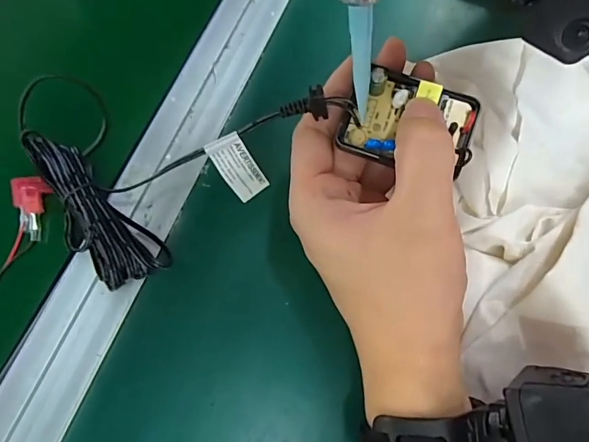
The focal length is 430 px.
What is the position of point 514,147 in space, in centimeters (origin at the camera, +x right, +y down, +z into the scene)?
(12.2, -4.1, 23.7)

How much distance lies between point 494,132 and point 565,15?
8.5cm

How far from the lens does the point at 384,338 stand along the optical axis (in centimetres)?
17.4

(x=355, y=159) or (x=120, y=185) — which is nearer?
(x=355, y=159)

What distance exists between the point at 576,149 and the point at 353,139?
0.468ft

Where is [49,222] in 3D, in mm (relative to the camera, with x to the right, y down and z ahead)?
(-141, 1, 247)

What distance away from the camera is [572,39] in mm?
160

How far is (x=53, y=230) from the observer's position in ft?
0.808

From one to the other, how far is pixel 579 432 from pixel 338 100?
161 millimetres

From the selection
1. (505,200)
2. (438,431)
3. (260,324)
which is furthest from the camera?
(260,324)

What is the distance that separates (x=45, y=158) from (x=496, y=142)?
244 mm

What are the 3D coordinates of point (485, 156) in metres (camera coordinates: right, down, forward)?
(0.106, -0.036, 0.238)

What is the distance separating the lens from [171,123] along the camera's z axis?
265 millimetres

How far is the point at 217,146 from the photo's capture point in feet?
0.699

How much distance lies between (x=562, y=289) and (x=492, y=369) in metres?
0.053

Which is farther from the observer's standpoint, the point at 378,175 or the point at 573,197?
the point at 573,197

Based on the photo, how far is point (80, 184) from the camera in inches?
8.91

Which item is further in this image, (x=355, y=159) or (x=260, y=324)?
(x=260, y=324)

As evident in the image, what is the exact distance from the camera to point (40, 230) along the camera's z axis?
9.40 inches

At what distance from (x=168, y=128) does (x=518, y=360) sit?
0.229 m

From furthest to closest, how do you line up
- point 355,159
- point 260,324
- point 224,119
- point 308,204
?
point 260,324 → point 224,119 → point 355,159 → point 308,204

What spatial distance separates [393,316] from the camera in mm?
171

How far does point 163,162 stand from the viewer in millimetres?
259
